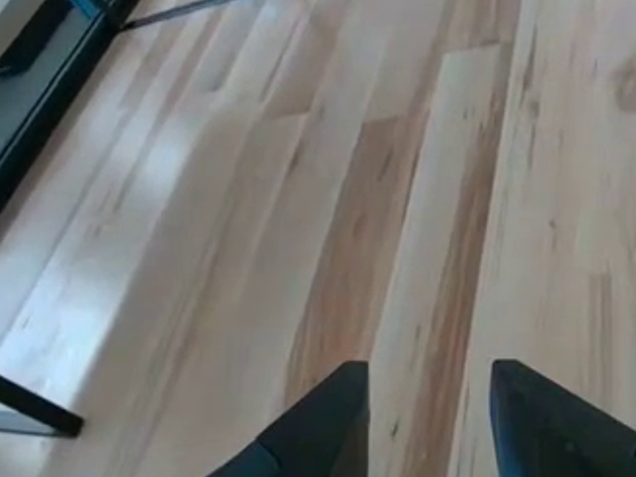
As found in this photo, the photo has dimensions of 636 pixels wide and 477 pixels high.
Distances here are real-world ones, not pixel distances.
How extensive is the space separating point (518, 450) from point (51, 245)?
43.8 cm

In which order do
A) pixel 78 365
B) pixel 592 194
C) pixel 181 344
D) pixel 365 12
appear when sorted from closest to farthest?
pixel 592 194 < pixel 181 344 < pixel 78 365 < pixel 365 12

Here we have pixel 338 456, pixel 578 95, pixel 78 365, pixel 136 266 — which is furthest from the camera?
pixel 136 266

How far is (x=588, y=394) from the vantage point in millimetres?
221

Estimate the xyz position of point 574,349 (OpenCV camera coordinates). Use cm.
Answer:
(10.0, 4.3, 23.4)

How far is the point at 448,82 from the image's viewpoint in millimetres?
367

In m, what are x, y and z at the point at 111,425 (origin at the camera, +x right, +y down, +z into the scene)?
(-0.106, 0.097, 0.329)

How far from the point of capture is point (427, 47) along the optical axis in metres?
0.399

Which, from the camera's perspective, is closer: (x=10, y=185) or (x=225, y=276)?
(x=225, y=276)

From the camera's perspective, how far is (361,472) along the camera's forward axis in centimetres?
8.8

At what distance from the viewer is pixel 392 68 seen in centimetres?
40.2

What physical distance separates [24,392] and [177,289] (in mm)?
95

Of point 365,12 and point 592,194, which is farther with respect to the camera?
point 365,12

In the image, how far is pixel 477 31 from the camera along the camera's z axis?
1.260 ft

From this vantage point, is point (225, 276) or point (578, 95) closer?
point (578, 95)

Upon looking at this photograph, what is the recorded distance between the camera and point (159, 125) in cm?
50.0

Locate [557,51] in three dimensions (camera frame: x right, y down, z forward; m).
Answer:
(0.132, -0.103, 0.341)

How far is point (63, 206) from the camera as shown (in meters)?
0.494

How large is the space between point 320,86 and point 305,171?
78mm

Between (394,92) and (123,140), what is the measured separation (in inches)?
9.22

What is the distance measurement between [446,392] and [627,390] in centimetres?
6.9

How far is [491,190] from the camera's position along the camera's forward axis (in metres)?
0.302

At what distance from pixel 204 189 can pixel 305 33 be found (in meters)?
0.149
